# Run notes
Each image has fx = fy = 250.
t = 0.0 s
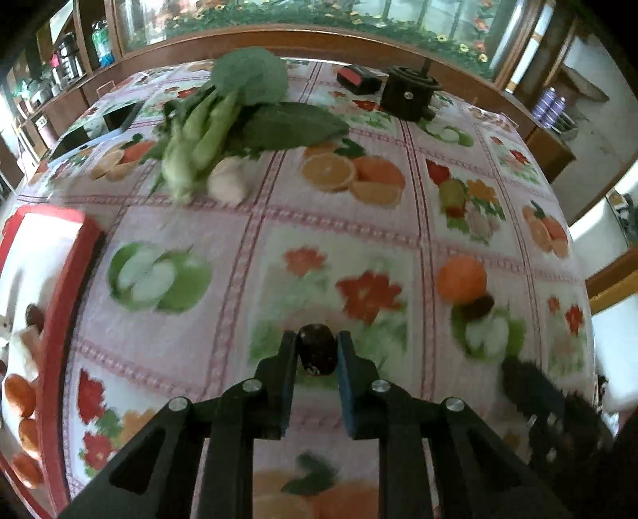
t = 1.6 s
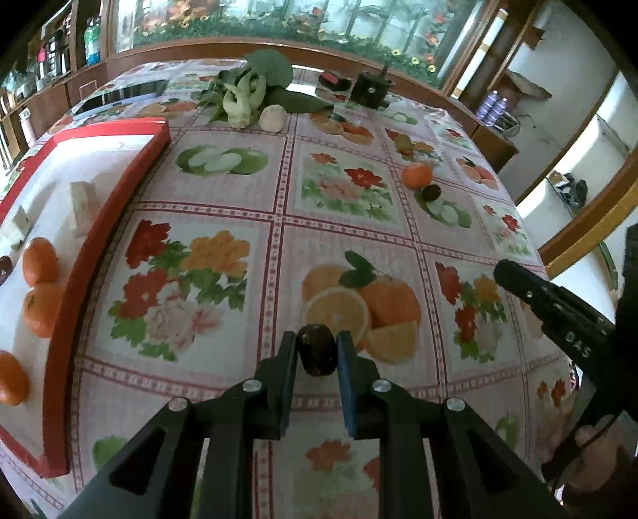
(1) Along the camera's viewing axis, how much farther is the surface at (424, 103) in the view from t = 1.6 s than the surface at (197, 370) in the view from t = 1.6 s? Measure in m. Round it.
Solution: 0.84 m
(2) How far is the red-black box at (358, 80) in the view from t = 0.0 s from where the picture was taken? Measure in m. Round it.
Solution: 0.23 m
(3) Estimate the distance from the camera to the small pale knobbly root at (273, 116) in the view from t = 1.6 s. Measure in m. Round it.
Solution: 0.21 m
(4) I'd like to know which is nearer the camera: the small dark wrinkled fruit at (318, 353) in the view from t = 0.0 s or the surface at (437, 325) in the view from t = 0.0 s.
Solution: The small dark wrinkled fruit at (318, 353) in the view from t = 0.0 s
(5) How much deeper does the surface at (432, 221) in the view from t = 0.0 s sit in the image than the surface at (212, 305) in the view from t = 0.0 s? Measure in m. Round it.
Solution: 0.04 m
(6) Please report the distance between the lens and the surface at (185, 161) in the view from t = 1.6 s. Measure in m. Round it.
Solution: 0.18 m
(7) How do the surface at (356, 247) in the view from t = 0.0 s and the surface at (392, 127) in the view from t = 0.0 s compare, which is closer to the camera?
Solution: The surface at (356, 247) in the view from t = 0.0 s
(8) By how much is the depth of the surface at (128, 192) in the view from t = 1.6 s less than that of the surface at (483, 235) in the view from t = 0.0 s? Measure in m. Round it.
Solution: 0.04 m
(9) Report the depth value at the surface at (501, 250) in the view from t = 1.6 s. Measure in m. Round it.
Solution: 0.23 m
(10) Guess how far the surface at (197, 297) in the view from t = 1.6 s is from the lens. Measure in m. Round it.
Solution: 0.13 m
